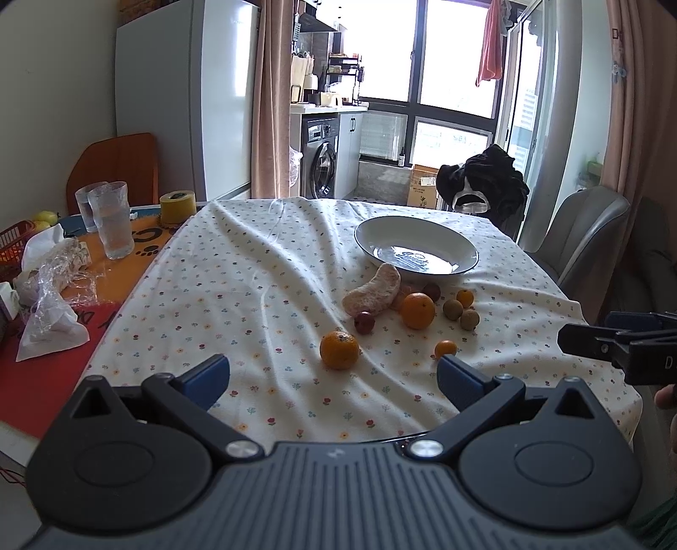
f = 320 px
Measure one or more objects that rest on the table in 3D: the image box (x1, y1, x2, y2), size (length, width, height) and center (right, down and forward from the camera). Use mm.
orange fruit: [319, 330, 360, 370], [38, 25, 33], [1, 80, 314] mm

